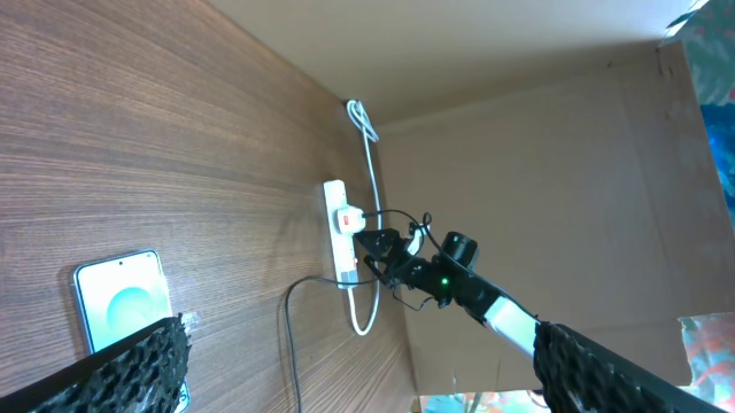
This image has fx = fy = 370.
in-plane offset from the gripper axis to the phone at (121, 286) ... Left 0.196 m and down 0.113 m
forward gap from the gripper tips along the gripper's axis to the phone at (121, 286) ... 0.165 m
